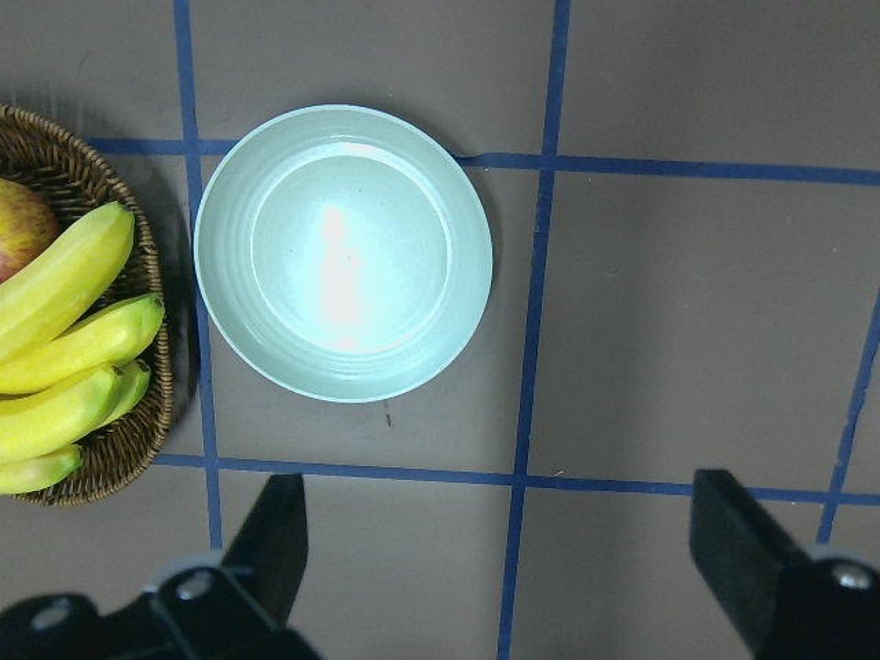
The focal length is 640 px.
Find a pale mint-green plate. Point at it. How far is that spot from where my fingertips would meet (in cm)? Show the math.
Where the fingertips would meet: pixel (497, 484), depth ≈ 15.9 cm
Pale mint-green plate: pixel (344, 248), depth ≈ 43.8 cm
Ahead = object depth - fingertip depth = 43.8 - 15.9 = 27.9 cm
Right of the fingertips ≈ -8.4 cm
Down from the fingertips ≈ -9.3 cm
Total distance = √(ahead² + right² + down²) = √(27.9² + (-8.4)² + (-9.3)²) = 30.6 cm
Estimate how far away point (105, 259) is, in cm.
38.7
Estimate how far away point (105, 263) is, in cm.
38.7
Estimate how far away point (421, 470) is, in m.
0.493
